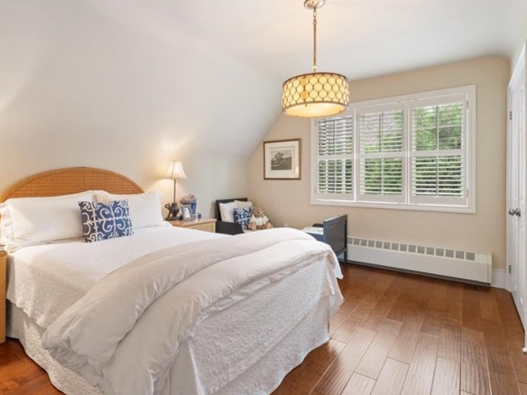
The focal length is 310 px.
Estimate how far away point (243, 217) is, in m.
4.691
